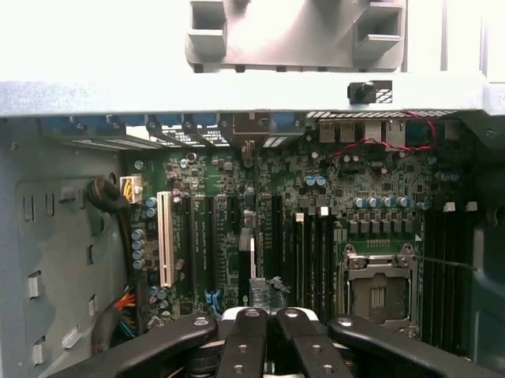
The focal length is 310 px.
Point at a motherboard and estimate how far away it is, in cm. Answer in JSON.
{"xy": [321, 216], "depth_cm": 27.3}
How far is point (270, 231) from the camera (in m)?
0.29
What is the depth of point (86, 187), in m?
0.23
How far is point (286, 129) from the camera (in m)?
0.18
